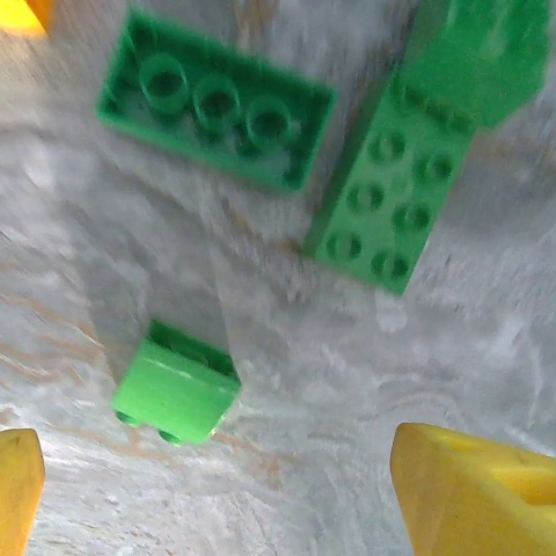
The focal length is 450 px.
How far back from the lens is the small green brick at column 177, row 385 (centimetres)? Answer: 12.8
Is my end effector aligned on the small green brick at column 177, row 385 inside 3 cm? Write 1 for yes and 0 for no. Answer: 1
